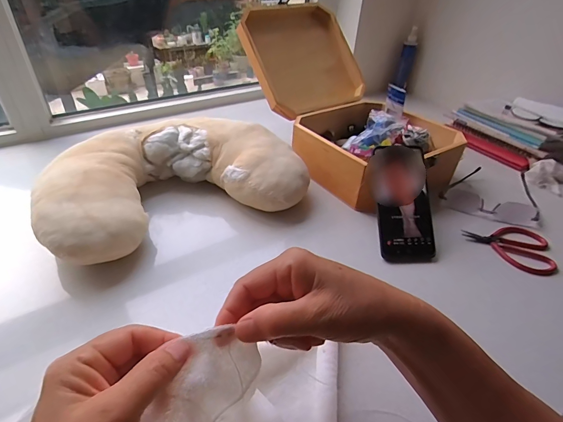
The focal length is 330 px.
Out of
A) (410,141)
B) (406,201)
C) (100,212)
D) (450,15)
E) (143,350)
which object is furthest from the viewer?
(450,15)

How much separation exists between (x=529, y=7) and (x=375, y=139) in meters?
0.354

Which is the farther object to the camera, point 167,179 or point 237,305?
point 167,179

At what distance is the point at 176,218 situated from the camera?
1.738ft

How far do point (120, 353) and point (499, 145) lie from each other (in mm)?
836

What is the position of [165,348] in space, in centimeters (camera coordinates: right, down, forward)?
(-7.2, 8.6, 19.8)

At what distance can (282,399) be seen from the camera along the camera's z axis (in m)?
0.307

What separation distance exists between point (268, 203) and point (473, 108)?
0.588m

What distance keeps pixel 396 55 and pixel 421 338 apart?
0.961m

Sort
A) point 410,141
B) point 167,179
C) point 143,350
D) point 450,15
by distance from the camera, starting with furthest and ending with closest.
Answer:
point 450,15
point 410,141
point 167,179
point 143,350

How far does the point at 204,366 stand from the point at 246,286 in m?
0.058

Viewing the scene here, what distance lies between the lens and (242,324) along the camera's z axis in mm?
215

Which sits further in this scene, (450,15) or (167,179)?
(450,15)

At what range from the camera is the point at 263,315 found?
0.211 metres

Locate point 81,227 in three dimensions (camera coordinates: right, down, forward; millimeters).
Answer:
(-241, 20, 382)

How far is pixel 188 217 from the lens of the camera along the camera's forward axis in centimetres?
52.9

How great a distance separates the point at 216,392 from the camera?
0.212 metres

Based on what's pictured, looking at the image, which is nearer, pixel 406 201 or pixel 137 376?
pixel 137 376

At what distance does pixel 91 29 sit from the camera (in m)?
1.418

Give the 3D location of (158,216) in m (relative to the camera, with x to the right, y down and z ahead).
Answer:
(-0.203, 0.008, 0.534)

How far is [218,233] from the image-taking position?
1.624 feet

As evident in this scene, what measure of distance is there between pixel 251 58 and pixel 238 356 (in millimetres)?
599

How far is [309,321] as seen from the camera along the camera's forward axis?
0.208m
